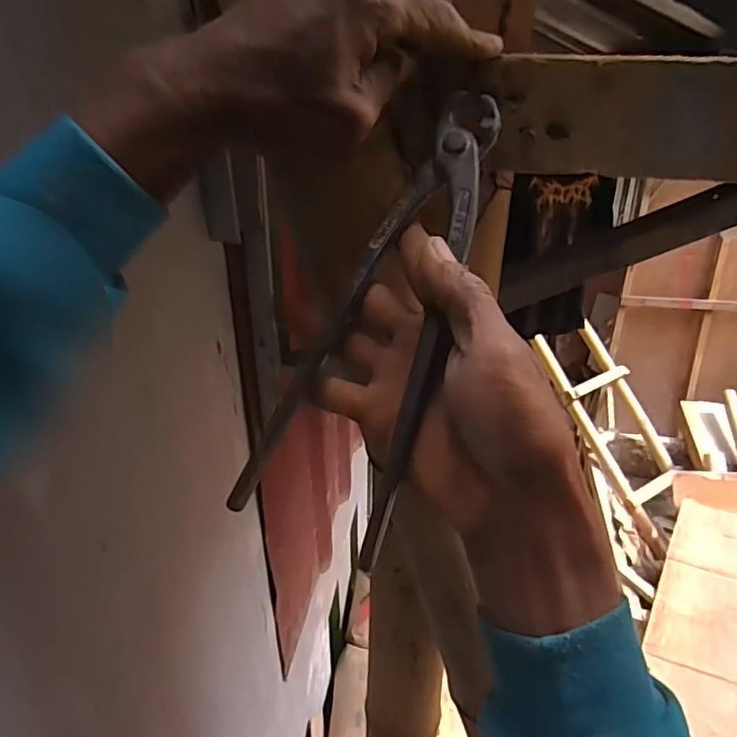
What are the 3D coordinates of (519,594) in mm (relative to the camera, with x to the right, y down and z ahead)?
(58, 88, 220)

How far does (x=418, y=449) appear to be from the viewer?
24.6 centimetres

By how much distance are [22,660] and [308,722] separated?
3.863 ft

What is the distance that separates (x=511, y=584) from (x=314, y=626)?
1.312 m

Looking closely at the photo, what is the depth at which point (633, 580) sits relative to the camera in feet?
7.040

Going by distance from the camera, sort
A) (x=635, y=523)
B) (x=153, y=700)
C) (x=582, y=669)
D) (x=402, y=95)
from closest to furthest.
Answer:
(x=582, y=669)
(x=402, y=95)
(x=153, y=700)
(x=635, y=523)

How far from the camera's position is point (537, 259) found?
0.785 metres

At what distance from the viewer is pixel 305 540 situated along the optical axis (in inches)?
48.69

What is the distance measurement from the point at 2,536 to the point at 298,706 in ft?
3.685

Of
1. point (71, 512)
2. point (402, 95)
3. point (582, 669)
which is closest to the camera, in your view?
point (582, 669)

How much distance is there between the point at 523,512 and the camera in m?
0.216

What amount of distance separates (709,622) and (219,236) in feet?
6.883

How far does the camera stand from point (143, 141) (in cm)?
22.1

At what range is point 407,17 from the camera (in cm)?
24.1

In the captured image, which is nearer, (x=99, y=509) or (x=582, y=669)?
(x=582, y=669)

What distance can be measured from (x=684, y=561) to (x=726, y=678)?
41.7 cm

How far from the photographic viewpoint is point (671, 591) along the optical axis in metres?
2.064

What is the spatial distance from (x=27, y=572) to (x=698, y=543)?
234.6 cm

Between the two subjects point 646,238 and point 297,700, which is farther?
point 297,700

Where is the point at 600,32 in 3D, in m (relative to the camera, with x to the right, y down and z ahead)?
(0.252, -0.365, 0.625)

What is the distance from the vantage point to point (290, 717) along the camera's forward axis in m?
1.240

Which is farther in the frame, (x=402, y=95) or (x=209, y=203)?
(x=209, y=203)

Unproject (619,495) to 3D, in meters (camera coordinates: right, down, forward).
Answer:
(1.146, 0.580, 2.596)
